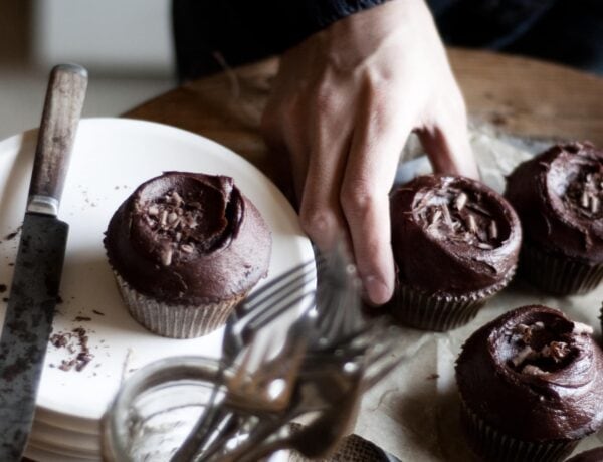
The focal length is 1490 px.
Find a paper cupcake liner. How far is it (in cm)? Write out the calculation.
Location: (175, 313)
Opposite edges: (126, 304), (225, 321)
Size in the image = √((225 − 126)² + (321 − 304)²) = 100 px
Real size ≈ 4.5 cm
Depth = focal length × real size / size in the image = 1490 × 4.5 / 100 = 67.0 cm
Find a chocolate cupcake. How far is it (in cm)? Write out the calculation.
Location: (186, 252)
Opposite edges: (146, 326), (228, 178)
Size in the image = √((228 − 146)² + (326 − 178)²) = 169 px
Real size ≈ 7.5 cm
Depth = focal length × real size / size in the image = 1490 × 7.5 / 169 = 66.1 cm
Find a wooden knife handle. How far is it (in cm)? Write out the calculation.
Location: (56, 135)
Opposite edges: (40, 211), (72, 64)
Size in the image = √((72 − 40)² + (211 − 64)²) = 150 px
Real size ≈ 7.2 cm
Depth = focal length × real size / size in the image = 1490 × 7.2 / 150 = 71.5 cm
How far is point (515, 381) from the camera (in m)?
0.670
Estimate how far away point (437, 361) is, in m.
0.729
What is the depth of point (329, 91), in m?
0.760
